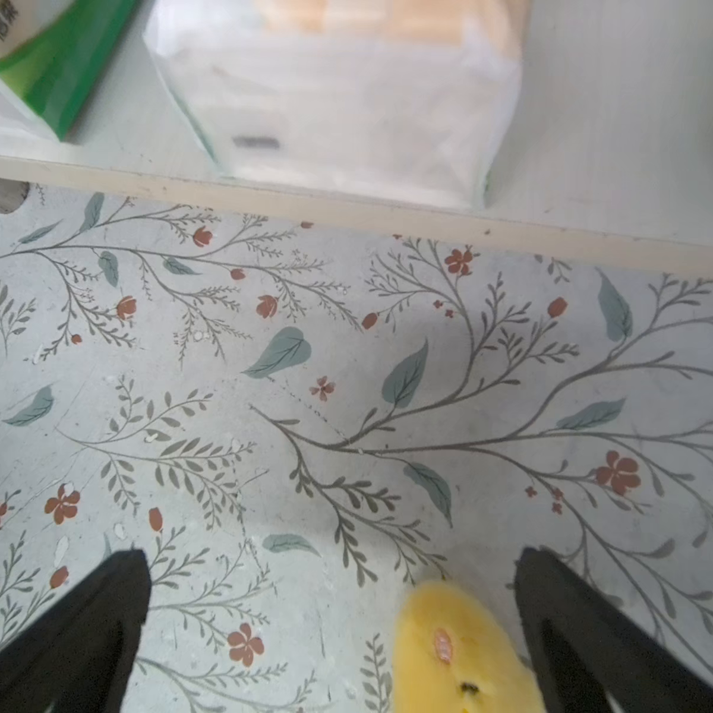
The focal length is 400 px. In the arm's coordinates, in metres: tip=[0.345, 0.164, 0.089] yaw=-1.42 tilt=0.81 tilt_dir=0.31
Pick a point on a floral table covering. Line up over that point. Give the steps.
Floral table covering: pixel (314, 409)
Where the gripper would land: (361, 544)
Error right in the image ≈ -0.021 m
Error up in the image ≈ 0.053 m
Image right, in the arm's axes = (cos(yaw), sin(yaw)) = (cos(-1.42), sin(-1.42)) = (0.150, -0.989)
Image up, in the arm's axes = (-sin(yaw), cos(yaw)) = (0.989, 0.150)
Move = error right × image right + error up × image up = -0.021 × (0.150, -0.989) + 0.053 × (0.989, 0.150) = (0.049, 0.029) m
New position = tip + move = (0.345, 0.164) + (0.049, 0.029) = (0.394, 0.193) m
Length of the move = √(0.049² + 0.029²) = 0.057 m
Lined up to begin with (within 0.02 m)? 0.057 ≥ 0.02, so no
